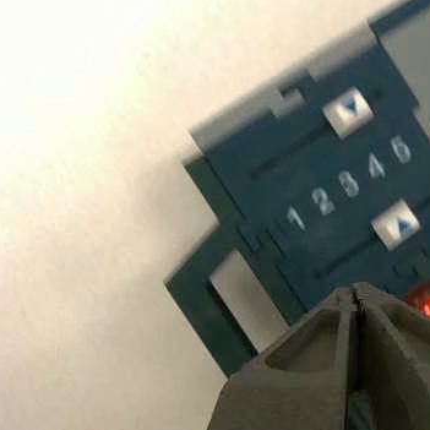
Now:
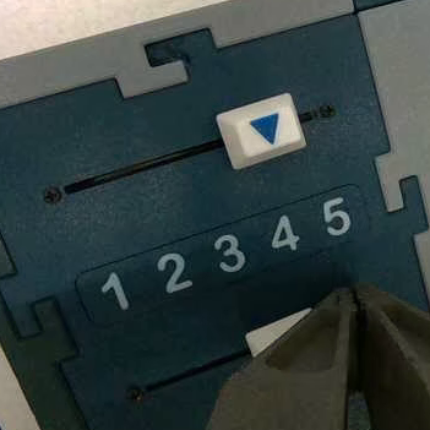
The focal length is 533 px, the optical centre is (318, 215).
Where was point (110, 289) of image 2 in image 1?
[292, 217]
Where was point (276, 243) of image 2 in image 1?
[372, 172]
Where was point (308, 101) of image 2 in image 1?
[367, 89]
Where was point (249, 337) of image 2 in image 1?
[372, 229]
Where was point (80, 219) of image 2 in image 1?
[269, 184]
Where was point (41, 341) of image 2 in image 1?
[265, 253]
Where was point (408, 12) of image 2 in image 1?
[406, 31]
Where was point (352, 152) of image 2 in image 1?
[398, 112]
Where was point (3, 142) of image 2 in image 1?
[225, 154]
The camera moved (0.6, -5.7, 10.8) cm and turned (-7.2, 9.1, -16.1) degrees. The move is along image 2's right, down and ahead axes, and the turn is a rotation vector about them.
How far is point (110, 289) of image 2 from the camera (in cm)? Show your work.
Match in image 1: (292, 217)
Lens distortion: small
Without the rotation = (292, 217) rotated by (7.2, -9.1, 16.1) degrees = (216, 130)
Parallax in y = 130 - 289 = -159 px
Pixels from centre = 130 - 215 = -85 px
Depth = (focal length * move down - pixels from centre * move ahead) / parallax = (533 * (-5.7) - (-85) * 10.8) / (-159) = (-3038.1 - (-918)) / (-159) = -2120.1 / (-159) = 13.3 cm
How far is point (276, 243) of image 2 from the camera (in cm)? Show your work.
Match in image 1: (372, 172)
Lens distortion: small
Without the rotation = (372, 172) rotated by (7.2, -9.1, 16.1) degrees = (308, 110)
Parallax in y = 110 - 243 = -133 px
Pixels from centre = 110 - 215 = -105 px
Depth = (focal length * move down - pixels from centre * move ahead) / parallax = (533 * (-5.7) - (-105) * 10.8) / (-133) = (-3038.1 - (-1134)) / (-133) = -1904.1 / (-133) = 14.3 cm
